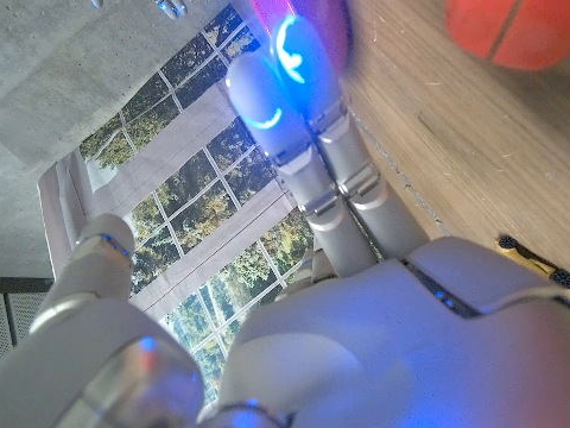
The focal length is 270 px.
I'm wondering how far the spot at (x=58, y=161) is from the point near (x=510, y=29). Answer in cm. 132.4 cm
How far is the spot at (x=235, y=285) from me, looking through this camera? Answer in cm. 68.1 cm
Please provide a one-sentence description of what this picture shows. A grey robotic hand with glowing blue lights on its fingertips reaches towards a pink object, with a rounded red object nearby on a brown surface.
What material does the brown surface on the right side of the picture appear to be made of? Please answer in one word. Wood
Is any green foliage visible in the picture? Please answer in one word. Yes
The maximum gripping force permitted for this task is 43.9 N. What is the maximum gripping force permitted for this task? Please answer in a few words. 43.9 N
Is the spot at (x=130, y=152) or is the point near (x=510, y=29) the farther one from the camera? the spot at (x=130, y=152)
